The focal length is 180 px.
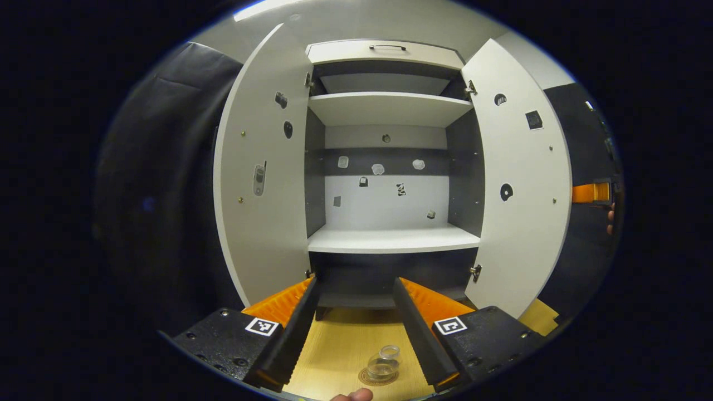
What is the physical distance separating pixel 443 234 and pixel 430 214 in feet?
0.639

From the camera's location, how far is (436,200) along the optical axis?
25.52 inches

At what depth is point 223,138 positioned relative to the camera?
14.8 cm

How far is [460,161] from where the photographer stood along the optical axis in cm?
52.9

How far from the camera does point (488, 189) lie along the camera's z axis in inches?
13.75

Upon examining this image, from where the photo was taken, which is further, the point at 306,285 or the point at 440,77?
the point at 440,77

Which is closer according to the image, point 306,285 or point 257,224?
point 306,285

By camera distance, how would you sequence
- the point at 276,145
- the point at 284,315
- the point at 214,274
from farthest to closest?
the point at 214,274 → the point at 276,145 → the point at 284,315

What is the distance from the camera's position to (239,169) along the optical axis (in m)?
0.186

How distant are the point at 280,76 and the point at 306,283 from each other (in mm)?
376

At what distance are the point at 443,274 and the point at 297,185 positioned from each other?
0.567m

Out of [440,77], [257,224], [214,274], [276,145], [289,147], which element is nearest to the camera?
[257,224]

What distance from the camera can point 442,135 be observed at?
622 mm

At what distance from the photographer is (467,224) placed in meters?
0.480

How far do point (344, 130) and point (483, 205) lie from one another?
22.49 inches

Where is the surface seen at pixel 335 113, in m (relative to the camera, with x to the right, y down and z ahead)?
(-0.070, -0.339, 0.527)

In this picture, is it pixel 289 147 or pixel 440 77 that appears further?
pixel 440 77

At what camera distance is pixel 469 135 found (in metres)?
0.442

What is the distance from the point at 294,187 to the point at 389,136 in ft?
1.509

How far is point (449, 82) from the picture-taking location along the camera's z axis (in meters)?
0.455

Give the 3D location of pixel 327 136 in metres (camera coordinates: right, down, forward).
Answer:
(-0.110, -0.299, 0.653)

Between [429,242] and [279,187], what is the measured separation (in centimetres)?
37.5

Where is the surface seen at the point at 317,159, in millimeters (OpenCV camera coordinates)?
(-128, -165, 564)
